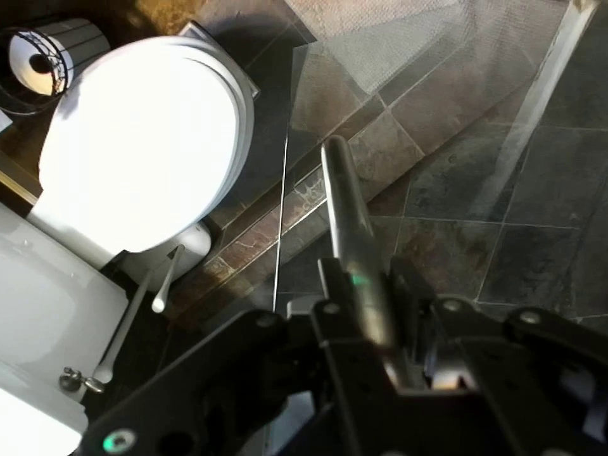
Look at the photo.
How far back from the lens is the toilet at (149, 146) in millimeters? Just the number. 920
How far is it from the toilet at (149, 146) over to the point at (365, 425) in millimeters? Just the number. 924
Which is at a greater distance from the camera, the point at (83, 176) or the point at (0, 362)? point at (83, 176)
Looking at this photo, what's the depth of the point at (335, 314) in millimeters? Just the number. 124
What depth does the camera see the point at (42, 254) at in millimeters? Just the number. 1010
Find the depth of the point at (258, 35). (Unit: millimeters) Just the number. 1176
